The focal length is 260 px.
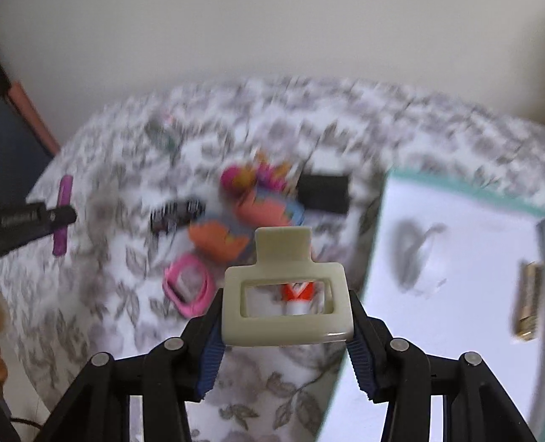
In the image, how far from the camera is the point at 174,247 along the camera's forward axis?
0.29 metres

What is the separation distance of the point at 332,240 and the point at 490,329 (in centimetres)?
18.7

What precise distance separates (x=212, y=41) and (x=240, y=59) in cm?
7.6

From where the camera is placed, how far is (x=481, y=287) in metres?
0.18

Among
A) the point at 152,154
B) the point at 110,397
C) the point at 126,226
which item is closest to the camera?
the point at 110,397

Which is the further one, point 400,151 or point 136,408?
point 400,151

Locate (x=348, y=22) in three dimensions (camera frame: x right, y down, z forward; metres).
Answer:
(0.124, -0.342, 0.332)

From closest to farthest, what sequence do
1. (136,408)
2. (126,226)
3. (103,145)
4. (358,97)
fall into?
(136,408) < (126,226) < (358,97) < (103,145)

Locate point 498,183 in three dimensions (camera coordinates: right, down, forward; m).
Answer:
(0.291, -0.052, 0.239)

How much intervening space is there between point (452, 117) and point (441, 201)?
0.19 m

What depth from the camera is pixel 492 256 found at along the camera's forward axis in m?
0.19

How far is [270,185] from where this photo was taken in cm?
28.2

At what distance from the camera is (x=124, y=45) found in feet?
1.61

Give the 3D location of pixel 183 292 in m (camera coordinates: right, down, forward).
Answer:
(-0.094, 0.074, 0.254)

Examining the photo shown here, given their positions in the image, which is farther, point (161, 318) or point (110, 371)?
point (161, 318)

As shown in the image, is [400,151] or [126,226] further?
[126,226]

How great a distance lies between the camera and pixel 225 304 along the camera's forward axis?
96mm

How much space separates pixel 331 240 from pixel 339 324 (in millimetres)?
168

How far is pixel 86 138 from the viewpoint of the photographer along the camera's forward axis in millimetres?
560

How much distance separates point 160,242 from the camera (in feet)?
0.97

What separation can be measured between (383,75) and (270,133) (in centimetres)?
24.7

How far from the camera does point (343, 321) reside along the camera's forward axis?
8.9 cm

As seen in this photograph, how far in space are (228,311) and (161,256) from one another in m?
0.22
